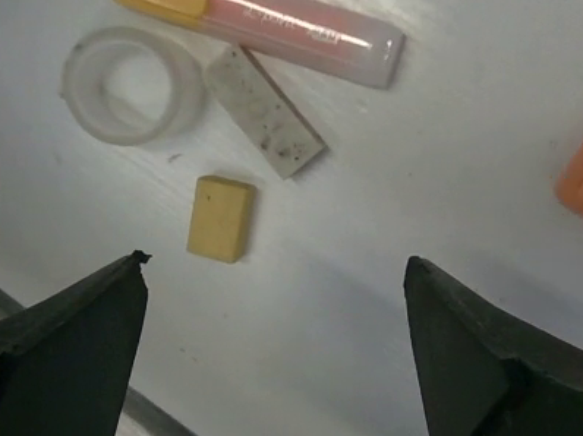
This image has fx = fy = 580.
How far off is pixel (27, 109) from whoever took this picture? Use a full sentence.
In camera coordinates, pixel (27, 109) has a depth of 26.0 cm.
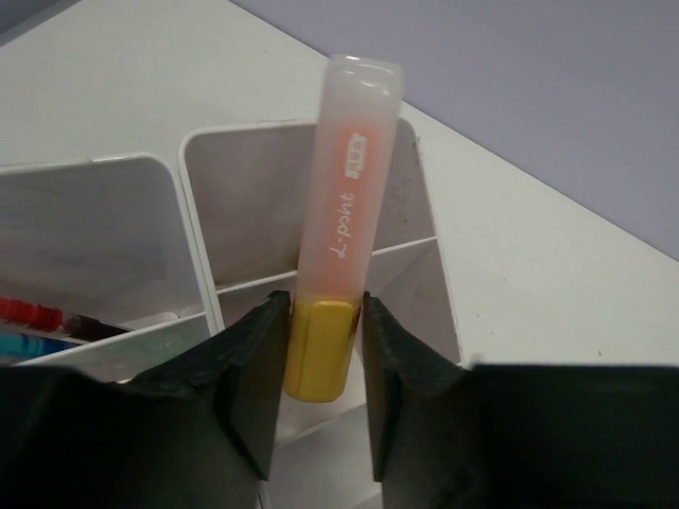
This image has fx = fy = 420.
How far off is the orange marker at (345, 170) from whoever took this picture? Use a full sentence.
In camera coordinates, the orange marker at (345, 170) has a depth of 12.1 cm.
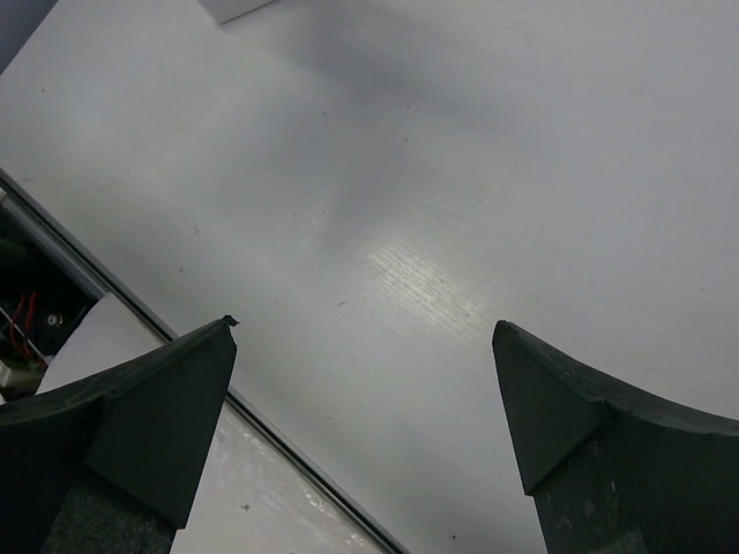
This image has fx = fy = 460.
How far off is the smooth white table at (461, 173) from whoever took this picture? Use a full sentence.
In camera coordinates, the smooth white table at (461, 173) has a depth of 36.1 cm.
